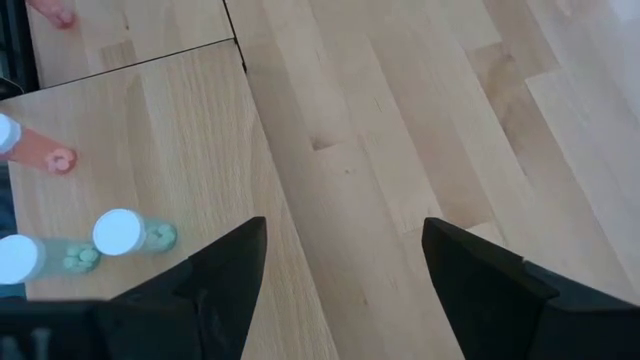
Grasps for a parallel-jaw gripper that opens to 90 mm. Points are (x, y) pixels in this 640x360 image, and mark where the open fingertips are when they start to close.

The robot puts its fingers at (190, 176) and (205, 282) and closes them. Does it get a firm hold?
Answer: No

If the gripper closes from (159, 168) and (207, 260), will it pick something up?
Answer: No

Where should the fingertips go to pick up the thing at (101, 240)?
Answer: [[133, 273], [152, 200]]

